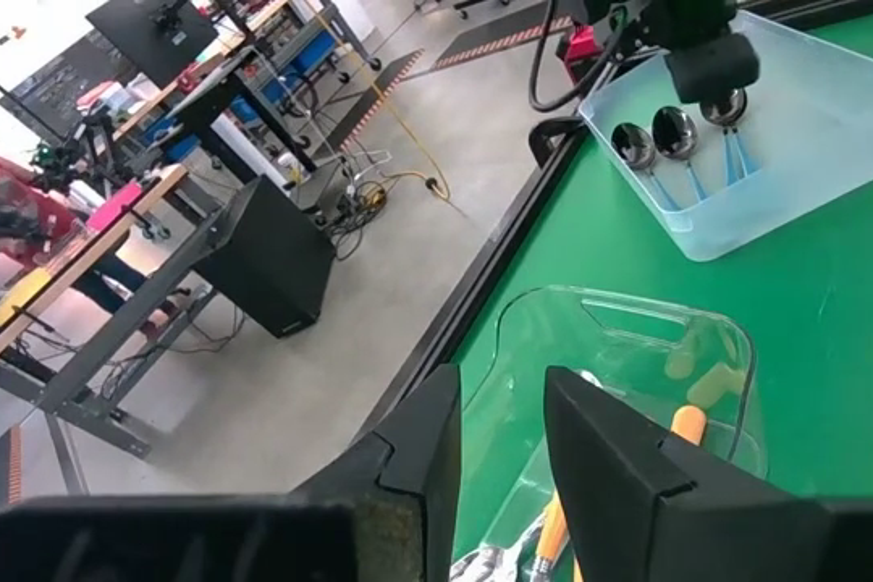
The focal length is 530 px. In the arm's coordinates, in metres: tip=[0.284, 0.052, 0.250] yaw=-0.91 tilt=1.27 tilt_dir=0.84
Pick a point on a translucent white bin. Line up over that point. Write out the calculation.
Translucent white bin: at (847, 128)
Where the gripper would land: below the picture
Gap right in the picture ~ 0.204 m
Gap up in the picture ~ 0.289 m
Picture right, in the arm's axes = (cos(yaw), sin(yaw)) = (cos(-0.91), sin(-0.91)) = (0.614, -0.790)
Picture up, in the arm's axes = (-sin(yaw), cos(yaw)) = (0.790, 0.614)
Move = gap right * picture right + gap up * picture up = 0.204 * (0.614, -0.790) + 0.289 * (0.790, 0.614) = (0.354, 0.016) m
New position = tip + move = (0.284, 0.052) + (0.354, 0.016) = (0.638, 0.068) m
Length of the move = sqrt(0.354**2 + 0.016**2) = 0.354 m
Already lined up (within 0.02 m)? 0.354 >= 0.02, so no
